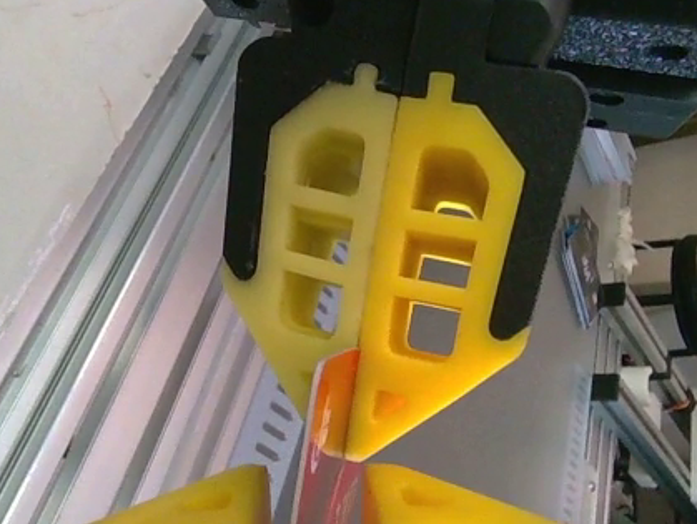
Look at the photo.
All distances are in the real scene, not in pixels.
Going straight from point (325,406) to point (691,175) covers 2814 mm.
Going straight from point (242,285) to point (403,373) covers 30 mm.
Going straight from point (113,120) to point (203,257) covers 76 mm.
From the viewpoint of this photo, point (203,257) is 314 mm away.
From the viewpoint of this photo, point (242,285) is 108 mm away.
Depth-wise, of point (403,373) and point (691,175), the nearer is point (403,373).
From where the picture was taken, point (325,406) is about 100 mm away.
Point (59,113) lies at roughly 261 mm from the camera.
